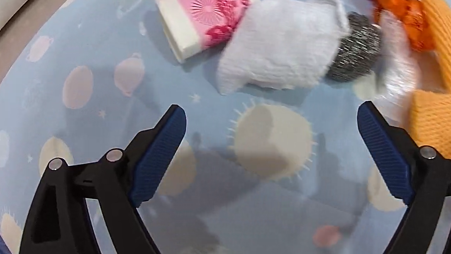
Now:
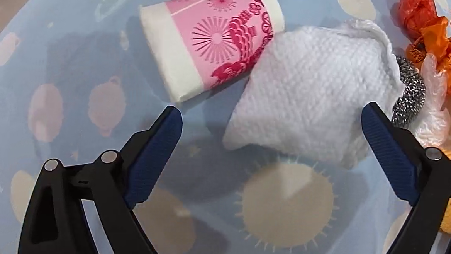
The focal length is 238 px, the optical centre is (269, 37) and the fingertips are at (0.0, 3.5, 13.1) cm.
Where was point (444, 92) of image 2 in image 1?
[406, 42]
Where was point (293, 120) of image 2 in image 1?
[260, 54]
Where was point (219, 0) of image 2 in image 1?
out of view
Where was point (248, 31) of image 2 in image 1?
[231, 3]
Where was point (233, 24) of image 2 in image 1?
out of view
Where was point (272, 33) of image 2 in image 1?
[248, 4]
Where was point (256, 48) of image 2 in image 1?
[238, 15]
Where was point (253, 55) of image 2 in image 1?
[236, 21]
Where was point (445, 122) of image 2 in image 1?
[414, 69]
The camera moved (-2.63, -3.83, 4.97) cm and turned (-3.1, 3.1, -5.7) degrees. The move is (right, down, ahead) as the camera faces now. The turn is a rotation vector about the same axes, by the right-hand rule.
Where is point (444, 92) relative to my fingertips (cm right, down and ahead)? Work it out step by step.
In image 1: (406, 42)
Lens distortion: too large to triangulate
Depth ≈ 15.2 cm
Right of the camera ≈ 14.3 cm
Down from the camera ≈ 4.5 cm
Offset = (right, down, depth) - fingertips = (14.3, 4.5, 15.2) - (0.0, 3.5, 13.1) = (14.3, 1.0, 2.1) cm
If I closed now, would that point be between the fingertips? no
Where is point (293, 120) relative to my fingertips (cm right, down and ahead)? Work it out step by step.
In image 1: (260, 54)
Lens distortion: small
With the camera's turn undone = (260, 54) rotated by (3.1, -3.1, 5.7) degrees = (246, 40)
Parallax in y = 40 - 120 = -80 px
Pixels from centre = 40 - 37 = 3 px
Depth = (focal length × move down - pixels from centre × move ahead) / parallax = (238 × (-3.83) - 3 × 4.97) / (-80) = (-911.54 - 14.91) / (-80) = -926.45 / (-80) = 11.6 cm
Right of the camera ≈ 1.2 cm
Down from the camera ≈ 4.2 cm
Offset = (right, down, depth) - fingertips = (1.2, 4.2, 11.6) - (0.0, 3.5, 13.1) = (1.2, 0.7, -1.5) cm
If I closed now, would that point be between the fingertips? yes
